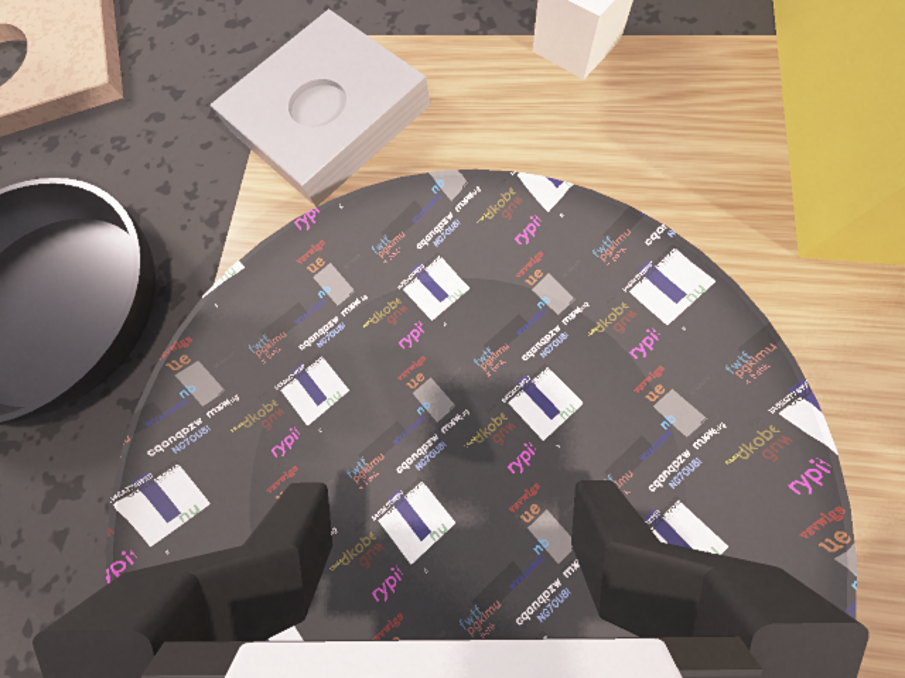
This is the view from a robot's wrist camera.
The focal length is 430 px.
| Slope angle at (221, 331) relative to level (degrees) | 23 |
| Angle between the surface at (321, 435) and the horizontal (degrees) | 0 |
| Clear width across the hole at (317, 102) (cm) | 2.4 |
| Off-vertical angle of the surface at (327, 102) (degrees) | 90 |
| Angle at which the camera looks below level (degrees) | 73 |
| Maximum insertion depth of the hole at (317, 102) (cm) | 0.3 |
